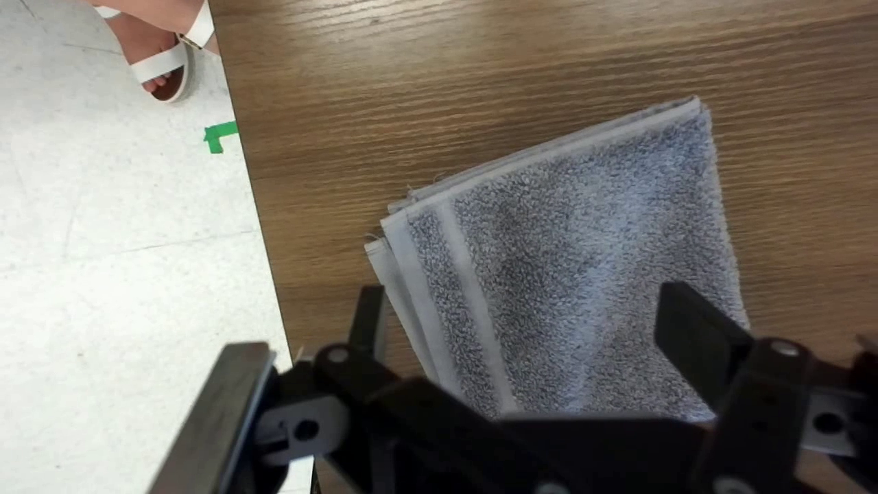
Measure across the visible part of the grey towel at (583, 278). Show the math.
Physical size ≈ 19.1 cm
Edge pixels: (399, 312), (732, 252)
Apparent size = √((732 − 399)² + (312 − 252)²) = 338 px
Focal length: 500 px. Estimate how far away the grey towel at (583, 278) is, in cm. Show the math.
Depth = focal length × physical size / apparent size = 500 × 19.1 / 338 = 28.3 cm
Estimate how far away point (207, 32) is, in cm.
59.6
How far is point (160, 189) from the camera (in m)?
1.013
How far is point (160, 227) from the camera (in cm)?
103.5
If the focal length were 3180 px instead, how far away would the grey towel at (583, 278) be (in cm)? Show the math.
Depth = focal length × physical size / apparent size = 3180 × 19.1 / 338 = 179.7 cm
